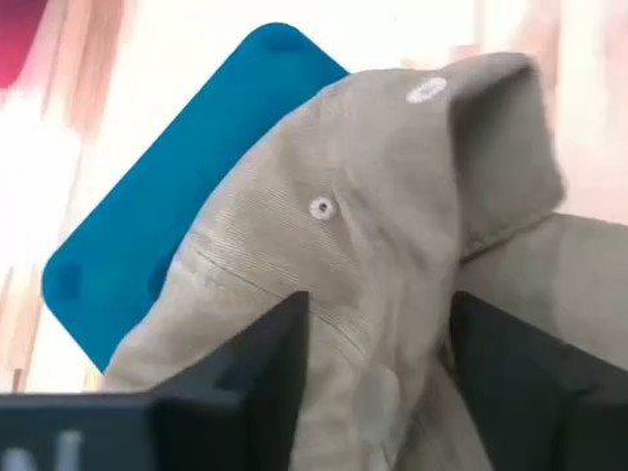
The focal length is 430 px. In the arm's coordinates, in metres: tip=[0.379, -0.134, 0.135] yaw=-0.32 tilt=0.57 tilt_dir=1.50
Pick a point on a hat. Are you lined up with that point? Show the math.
Hat: pixel (378, 224)
Going straight down, the gripper lands at: (386, 314)
Gap right in the image ≈ -0.001 m
Gap up in the image ≈ 0.026 m
Image right, in the arm's axes = (cos(yaw), sin(yaw)) = (cos(-0.32), sin(-0.32)) = (0.949, -0.315)
Image up, in the arm's axes = (-sin(yaw), cos(yaw)) = (0.315, 0.949)
Move = gap right * image right + gap up * image up = -0.001 * (0.949, -0.315) + 0.026 * (0.315, 0.949) = (0.007, 0.025) m
New position = tip + move = (0.379, -0.134) + (0.007, 0.025) = (0.386, -0.109) m
Length of the move = sqrt(0.007^2 + 0.025^2) = 0.026 m
Lined up (within 0.02 m)? 0.026 >= 0.02, so no
